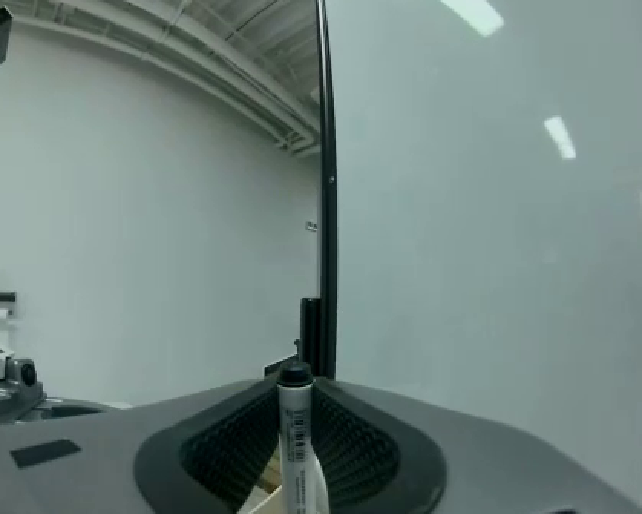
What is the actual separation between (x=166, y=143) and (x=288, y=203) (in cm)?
122.0

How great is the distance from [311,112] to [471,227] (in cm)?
206.5

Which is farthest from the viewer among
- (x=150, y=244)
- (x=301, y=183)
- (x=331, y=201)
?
(x=301, y=183)

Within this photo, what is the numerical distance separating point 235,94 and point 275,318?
1900 millimetres

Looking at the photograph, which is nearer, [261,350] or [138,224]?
[138,224]

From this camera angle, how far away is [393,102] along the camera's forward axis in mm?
183

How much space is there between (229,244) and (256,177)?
662 millimetres

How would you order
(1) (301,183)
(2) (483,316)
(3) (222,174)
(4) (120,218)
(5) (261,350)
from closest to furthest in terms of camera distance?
(2) (483,316) < (4) (120,218) < (3) (222,174) < (5) (261,350) < (1) (301,183)

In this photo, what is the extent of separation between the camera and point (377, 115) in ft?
0.640

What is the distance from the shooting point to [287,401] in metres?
0.093

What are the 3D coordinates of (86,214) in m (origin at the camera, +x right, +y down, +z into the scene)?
(-1.176, -0.229, 0.828)

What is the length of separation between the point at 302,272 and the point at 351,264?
2.137m

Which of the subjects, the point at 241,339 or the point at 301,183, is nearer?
the point at 241,339

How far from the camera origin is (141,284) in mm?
1070

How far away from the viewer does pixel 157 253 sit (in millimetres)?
1158

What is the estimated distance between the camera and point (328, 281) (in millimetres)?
224

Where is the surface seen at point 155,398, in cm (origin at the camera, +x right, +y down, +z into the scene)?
(-96.8, 84.7, 104.3)

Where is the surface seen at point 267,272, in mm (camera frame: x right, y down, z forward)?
(-453, 130, 1921)

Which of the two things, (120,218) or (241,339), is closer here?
(120,218)

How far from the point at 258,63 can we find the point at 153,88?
2.658 ft

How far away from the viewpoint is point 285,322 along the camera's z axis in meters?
2.083

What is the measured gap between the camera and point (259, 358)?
1.786 meters

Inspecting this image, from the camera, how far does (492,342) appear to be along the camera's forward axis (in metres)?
0.122
